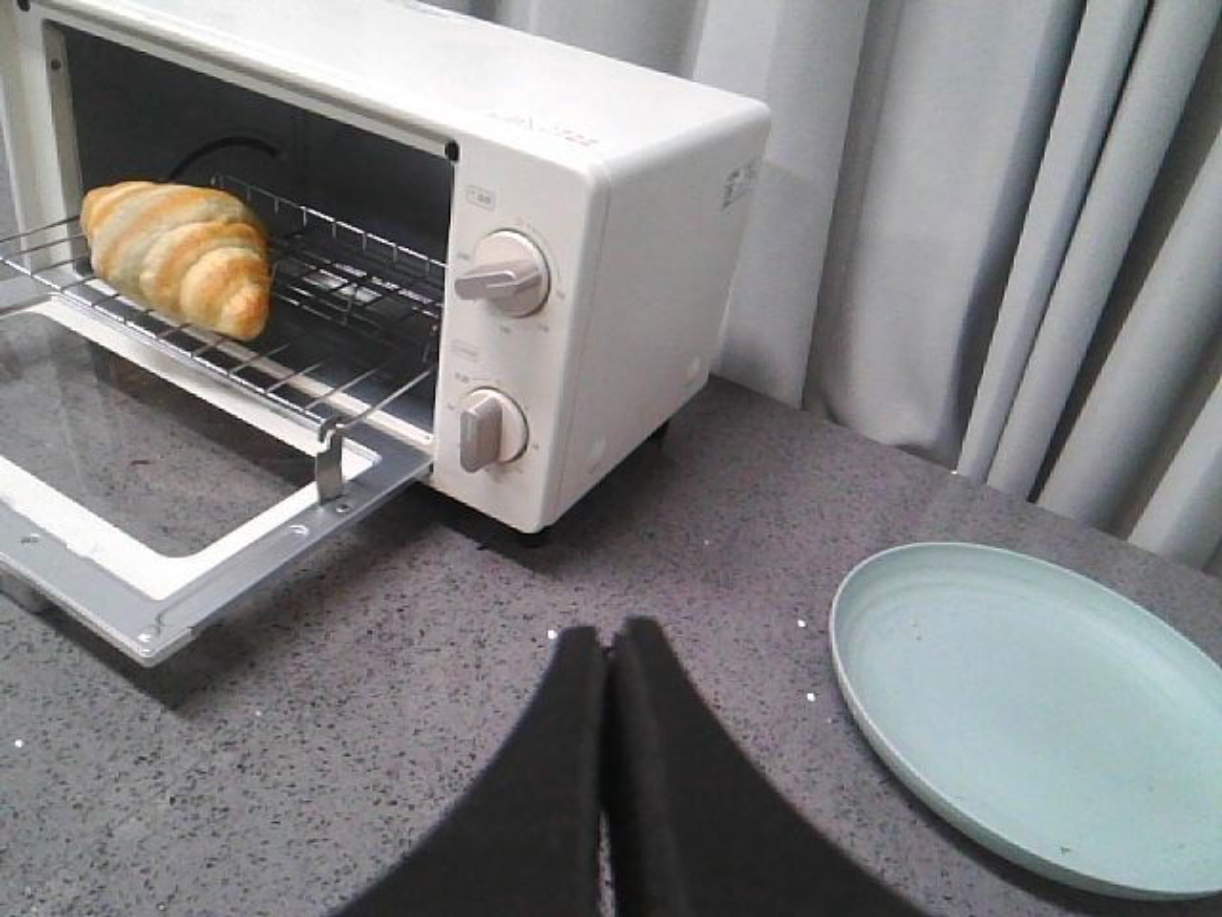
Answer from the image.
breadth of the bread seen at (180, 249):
2.6in
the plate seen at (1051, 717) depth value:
17.5in
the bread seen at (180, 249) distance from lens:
18.0in
